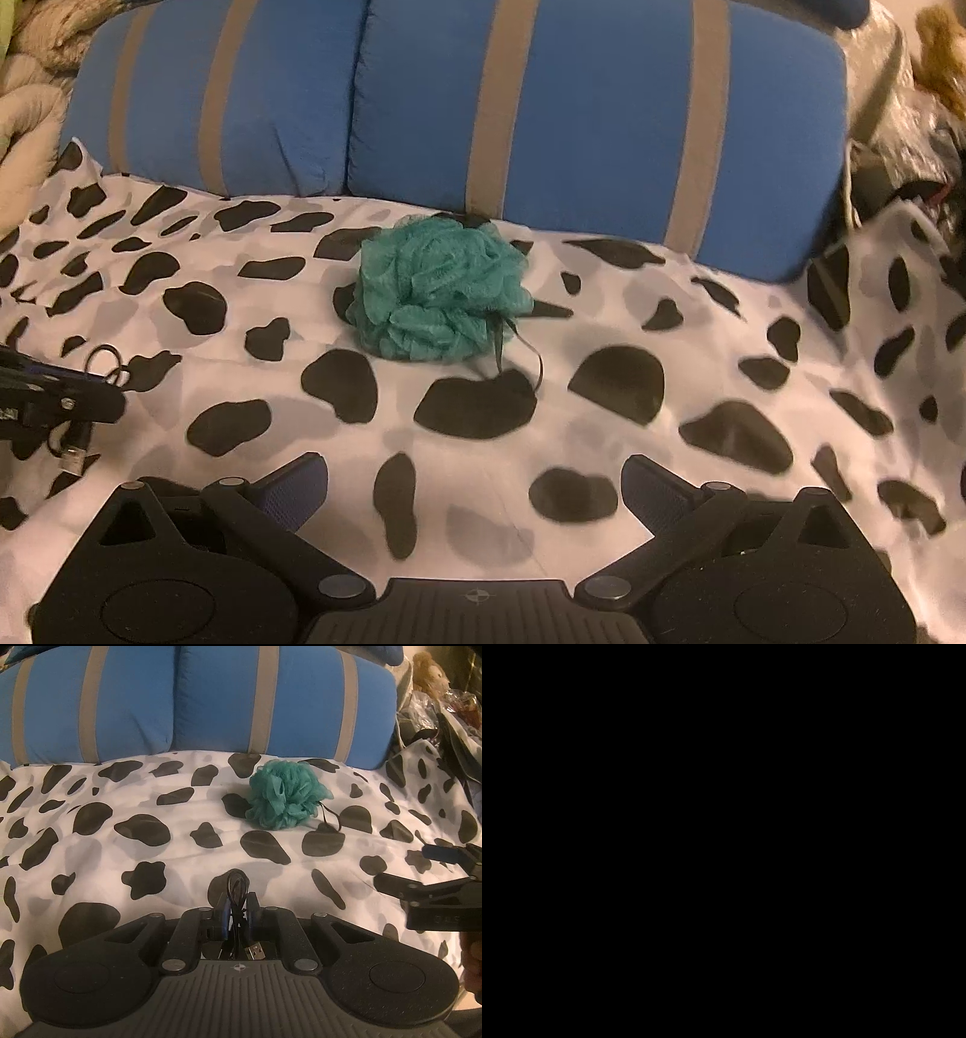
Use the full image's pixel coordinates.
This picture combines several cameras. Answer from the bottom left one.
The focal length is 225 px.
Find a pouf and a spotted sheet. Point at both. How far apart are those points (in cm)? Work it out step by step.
Pouf: pixel (283, 798), depth ≈ 30.2 cm
Spotted sheet: pixel (169, 856), depth ≈ 28.5 cm
Offset in the image plane ≈ 17.3 cm
Depth offset = 30.2 − 28.5 = 1.7 cm
Straight-line distance = √(offset in the image plane² + depth offset²) = √(17.3² + 1.7²) = 17.4 cm
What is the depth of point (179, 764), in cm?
42.0
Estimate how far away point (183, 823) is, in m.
0.325
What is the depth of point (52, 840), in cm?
25.2
